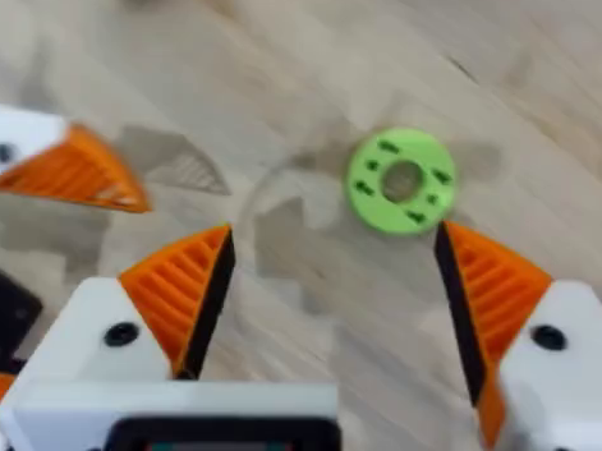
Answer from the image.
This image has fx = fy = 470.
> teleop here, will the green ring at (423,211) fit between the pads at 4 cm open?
Nope
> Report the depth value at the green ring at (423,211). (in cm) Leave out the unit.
38.7
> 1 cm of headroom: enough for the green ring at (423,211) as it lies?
Nope
